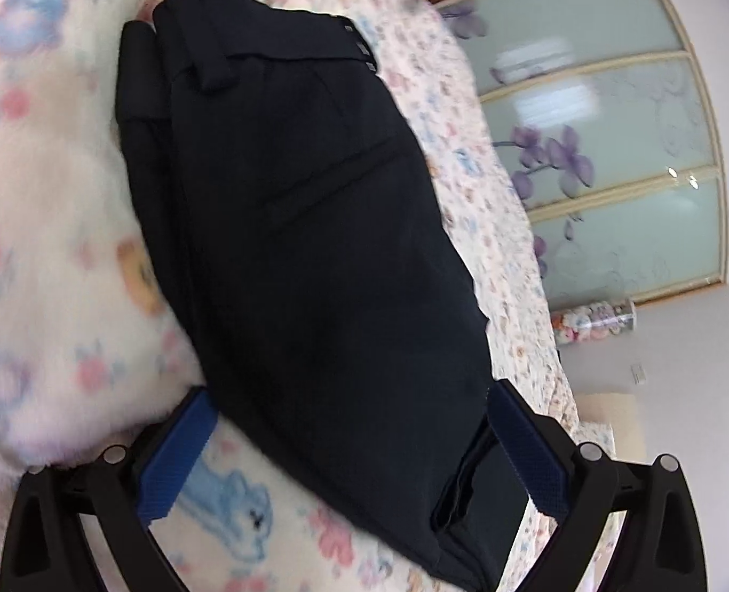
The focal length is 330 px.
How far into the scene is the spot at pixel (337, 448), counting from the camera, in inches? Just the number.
4.8
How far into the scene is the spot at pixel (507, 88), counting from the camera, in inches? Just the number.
64.3
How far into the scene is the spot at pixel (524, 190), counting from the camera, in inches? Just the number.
76.4
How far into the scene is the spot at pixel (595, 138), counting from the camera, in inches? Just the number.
60.9
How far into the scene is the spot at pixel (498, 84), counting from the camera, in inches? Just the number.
64.8
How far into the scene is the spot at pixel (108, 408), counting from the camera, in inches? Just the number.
2.4
